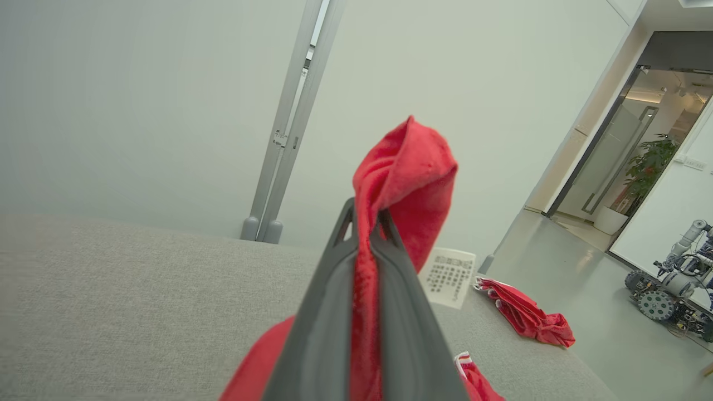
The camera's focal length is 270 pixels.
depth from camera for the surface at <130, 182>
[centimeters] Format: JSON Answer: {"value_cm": 64}
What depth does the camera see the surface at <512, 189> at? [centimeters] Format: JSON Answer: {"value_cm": 106}
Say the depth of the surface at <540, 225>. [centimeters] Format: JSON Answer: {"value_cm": 359}
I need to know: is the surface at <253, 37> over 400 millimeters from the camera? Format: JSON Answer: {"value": true}
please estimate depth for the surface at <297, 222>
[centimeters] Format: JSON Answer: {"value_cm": 83}
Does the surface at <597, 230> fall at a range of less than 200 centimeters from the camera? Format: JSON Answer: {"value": false}
